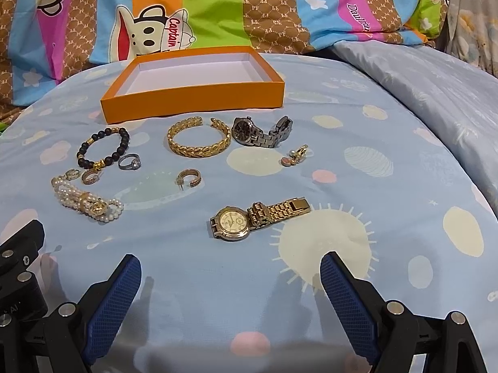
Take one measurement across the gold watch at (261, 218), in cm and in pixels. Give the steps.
True size ≈ 6.4 cm
Edge pixels: (211, 226), (307, 212)
Size in the image = sqrt((307 - 211)^2 + (226 - 212)^2) = 97 px
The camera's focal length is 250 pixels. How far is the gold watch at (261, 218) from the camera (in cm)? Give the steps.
Distance = focal length * true size / size in the image = 250 * 6.4 / 97 = 16.5 cm
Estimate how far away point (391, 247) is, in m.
0.140
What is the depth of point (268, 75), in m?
0.288
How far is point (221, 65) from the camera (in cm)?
39.0
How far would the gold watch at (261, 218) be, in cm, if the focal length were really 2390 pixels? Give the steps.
Distance = focal length * true size / size in the image = 2390 * 6.4 / 97 = 157.7 cm
